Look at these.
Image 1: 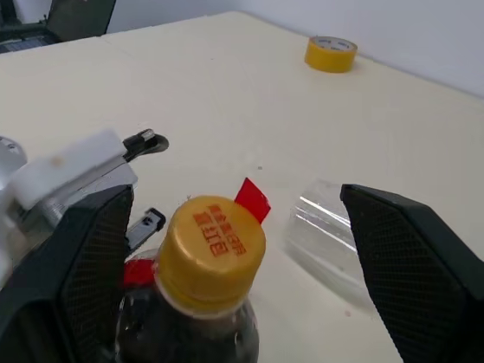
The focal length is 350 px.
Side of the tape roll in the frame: right.
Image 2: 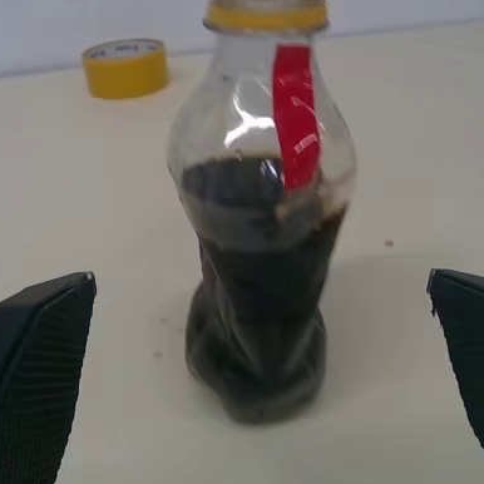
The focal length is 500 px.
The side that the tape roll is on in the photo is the left.
